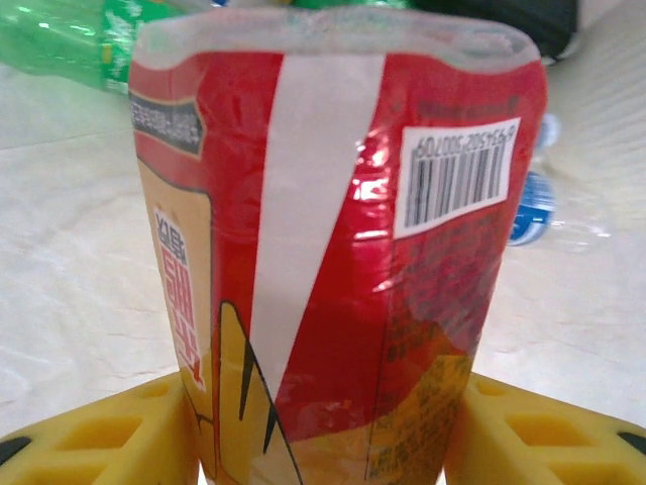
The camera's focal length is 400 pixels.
Could you estimate how far the surface at column 576, row 112 is from the camera?
(A) 36cm
(B) 76cm
(C) 8cm
(D) 17cm
Answer: (A) 36cm
Find the depth of the red-and-yellow-labelled plastic bottle seen at column 332, row 202.
(A) 3cm
(B) 5cm
Answer: (B) 5cm
depth from camera for the surface at column 395, row 453
(A) 27cm
(B) 3cm
(C) 7cm
(D) 13cm
Answer: (C) 7cm
From this vantage point, how far off is the surface at column 23, row 274?
(A) 12cm
(B) 24cm
Answer: (B) 24cm
